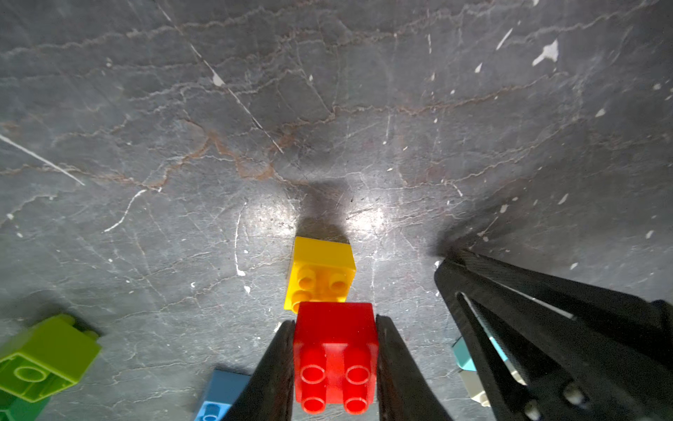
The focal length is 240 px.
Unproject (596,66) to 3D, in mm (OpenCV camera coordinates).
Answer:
(117, -56, 105)

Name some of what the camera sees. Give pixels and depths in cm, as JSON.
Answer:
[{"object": "red lego brick", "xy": [335, 356], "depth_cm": 8.2}, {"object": "yellow brick", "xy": [320, 271], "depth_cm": 11.5}]

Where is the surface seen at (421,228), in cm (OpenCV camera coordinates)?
(4.9, 1.4, 13.5)

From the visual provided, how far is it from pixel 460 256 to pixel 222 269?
0.460 feet

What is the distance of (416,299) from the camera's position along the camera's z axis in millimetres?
162

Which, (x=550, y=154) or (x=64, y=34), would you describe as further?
(x=550, y=154)

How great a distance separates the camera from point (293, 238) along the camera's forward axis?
0.128 meters

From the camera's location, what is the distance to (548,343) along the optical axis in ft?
0.284

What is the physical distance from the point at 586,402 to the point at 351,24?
0.495 ft

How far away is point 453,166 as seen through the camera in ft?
0.391

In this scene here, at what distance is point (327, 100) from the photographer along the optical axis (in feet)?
0.324

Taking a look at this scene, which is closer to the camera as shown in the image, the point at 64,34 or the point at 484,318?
the point at 64,34

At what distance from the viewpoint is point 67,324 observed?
5.17 inches

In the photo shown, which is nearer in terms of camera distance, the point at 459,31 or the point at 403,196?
the point at 459,31

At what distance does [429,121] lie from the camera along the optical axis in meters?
0.108

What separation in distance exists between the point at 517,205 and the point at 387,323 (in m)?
0.107

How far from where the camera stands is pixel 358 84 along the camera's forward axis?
0.097 m

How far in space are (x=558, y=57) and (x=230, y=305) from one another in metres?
0.205
